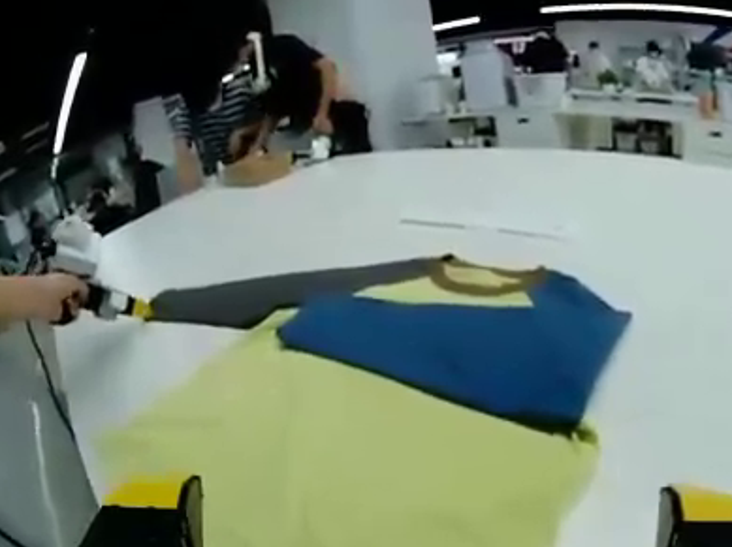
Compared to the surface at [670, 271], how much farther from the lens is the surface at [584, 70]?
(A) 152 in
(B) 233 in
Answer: (A)
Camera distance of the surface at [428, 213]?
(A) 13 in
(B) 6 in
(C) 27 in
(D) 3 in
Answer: (C)
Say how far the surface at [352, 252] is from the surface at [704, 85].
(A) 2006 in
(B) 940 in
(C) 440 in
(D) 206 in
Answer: (D)
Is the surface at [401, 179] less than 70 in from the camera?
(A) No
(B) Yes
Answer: (B)
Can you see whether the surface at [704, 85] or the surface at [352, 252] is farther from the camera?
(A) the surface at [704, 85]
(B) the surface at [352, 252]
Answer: (A)
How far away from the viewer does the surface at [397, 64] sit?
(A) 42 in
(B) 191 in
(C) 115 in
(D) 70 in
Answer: (C)
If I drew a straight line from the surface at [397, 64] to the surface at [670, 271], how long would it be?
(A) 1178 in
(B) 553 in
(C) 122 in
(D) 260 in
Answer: (C)
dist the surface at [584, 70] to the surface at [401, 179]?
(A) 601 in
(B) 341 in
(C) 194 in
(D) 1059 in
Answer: (C)
